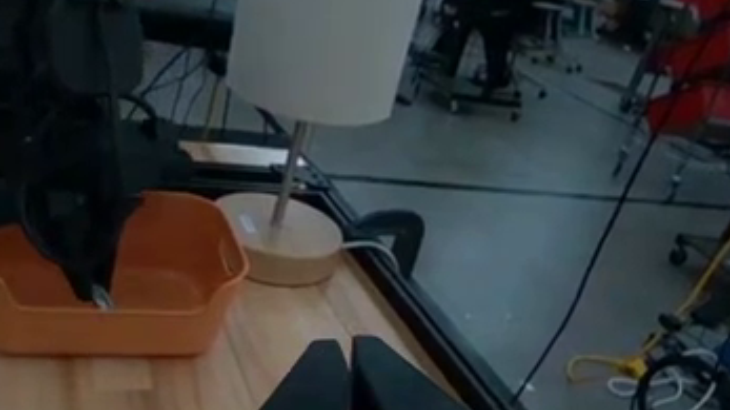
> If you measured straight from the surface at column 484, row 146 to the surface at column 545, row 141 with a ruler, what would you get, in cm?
64 cm
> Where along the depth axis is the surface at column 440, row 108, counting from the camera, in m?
4.92 m
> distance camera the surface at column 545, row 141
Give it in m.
4.79 m
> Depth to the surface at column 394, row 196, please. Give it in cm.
325 cm
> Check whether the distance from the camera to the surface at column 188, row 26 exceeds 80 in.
no
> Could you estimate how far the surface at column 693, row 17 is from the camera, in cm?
388 cm
